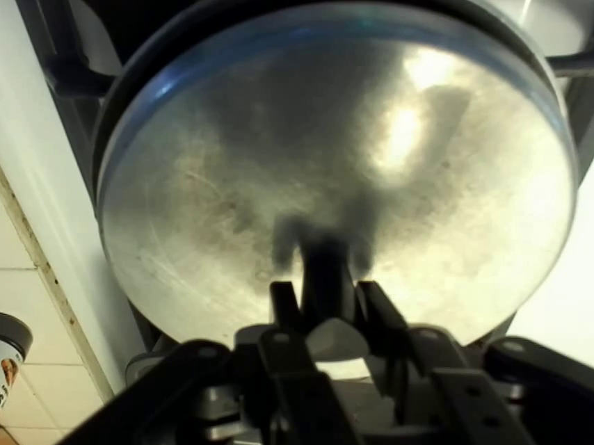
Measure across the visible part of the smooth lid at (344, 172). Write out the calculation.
Real size ≈ 13.4 cm
Edge pixels: (99, 174), (573, 172)
Size in the image = √((573 − 99)² + (174 − 172)²) = 474 px
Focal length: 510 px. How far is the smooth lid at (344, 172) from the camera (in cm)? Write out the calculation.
Distance = focal length × real size / size in the image = 510 × 13.4 / 474 = 14.4 cm
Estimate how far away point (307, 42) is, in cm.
11.9
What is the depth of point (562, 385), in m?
0.106
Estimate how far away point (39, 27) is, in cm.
22.6
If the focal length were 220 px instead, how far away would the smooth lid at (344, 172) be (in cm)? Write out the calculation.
Distance = focal length × real size / size in the image = 220 × 13.4 / 474 = 6.2 cm
